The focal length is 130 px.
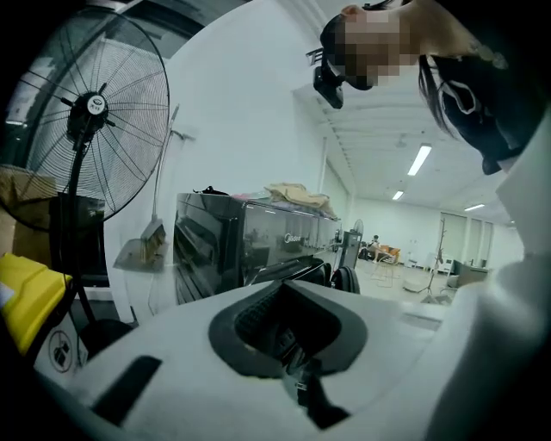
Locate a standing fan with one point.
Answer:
(83, 121)

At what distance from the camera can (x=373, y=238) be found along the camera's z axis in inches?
185.47

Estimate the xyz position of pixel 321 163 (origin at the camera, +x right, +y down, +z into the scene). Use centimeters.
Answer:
(76.5, -98.9, 211.5)

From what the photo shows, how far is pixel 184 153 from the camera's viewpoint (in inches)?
24.86

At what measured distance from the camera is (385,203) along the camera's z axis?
450.3 centimetres

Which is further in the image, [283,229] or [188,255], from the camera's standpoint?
[188,255]

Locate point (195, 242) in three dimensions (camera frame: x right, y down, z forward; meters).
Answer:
(-0.175, 0.049, 0.249)

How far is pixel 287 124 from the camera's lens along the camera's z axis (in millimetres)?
1271

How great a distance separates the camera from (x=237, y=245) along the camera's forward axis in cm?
15.5

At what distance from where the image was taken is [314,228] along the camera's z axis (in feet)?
0.95

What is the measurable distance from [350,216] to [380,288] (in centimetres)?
366.0

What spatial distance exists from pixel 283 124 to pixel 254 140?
1.627 ft

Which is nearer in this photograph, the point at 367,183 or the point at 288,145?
the point at 288,145

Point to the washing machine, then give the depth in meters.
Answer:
(232, 246), 0.159 meters

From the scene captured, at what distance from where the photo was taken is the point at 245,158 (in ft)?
3.20

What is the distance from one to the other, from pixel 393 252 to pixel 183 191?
247.77 inches

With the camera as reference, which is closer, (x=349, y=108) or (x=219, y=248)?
(x=219, y=248)

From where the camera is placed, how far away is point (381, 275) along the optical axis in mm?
2828

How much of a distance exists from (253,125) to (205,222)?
1094mm
